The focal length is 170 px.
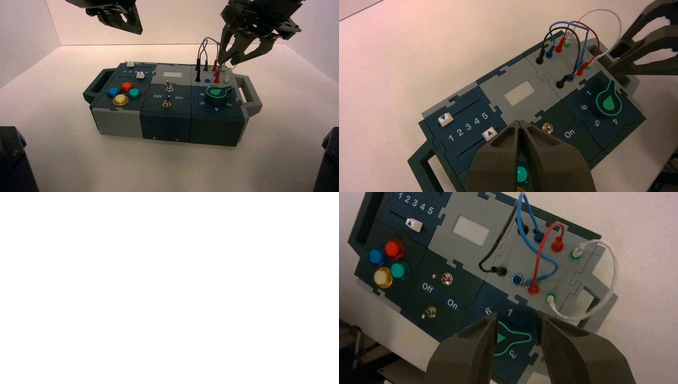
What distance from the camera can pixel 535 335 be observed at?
207 millimetres

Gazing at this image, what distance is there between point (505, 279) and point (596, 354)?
155mm

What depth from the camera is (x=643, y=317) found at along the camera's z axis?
0.253 metres

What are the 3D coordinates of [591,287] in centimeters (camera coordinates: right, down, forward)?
(9.5, 0.0, 19.1)

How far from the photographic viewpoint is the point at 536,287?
20.3 cm

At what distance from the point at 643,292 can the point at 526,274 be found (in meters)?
0.187

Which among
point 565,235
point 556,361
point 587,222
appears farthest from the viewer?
point 587,222

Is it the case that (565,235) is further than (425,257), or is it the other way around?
(425,257)

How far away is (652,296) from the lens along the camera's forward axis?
250 millimetres

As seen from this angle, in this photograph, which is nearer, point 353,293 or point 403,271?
point 403,271

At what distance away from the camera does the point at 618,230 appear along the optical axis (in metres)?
0.260

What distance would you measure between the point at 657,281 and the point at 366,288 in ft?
1.479

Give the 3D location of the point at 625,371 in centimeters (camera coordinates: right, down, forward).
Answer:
(4.9, 3.5, 7.0)

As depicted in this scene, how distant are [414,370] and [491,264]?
51.0 centimetres

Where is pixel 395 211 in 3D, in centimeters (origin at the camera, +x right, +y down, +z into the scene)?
(-17.0, -11.5, 25.6)

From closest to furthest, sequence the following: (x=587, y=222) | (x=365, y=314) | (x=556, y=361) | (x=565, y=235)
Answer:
(x=556, y=361), (x=565, y=235), (x=587, y=222), (x=365, y=314)

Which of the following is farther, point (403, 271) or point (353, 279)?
point (353, 279)

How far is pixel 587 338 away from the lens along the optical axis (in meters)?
0.085

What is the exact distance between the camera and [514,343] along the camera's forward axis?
0.629 feet

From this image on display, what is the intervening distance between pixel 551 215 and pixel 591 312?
0.399ft

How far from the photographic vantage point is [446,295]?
0.778ft

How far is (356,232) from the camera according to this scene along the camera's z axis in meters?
0.273

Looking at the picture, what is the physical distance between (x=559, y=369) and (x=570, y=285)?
11.5 cm
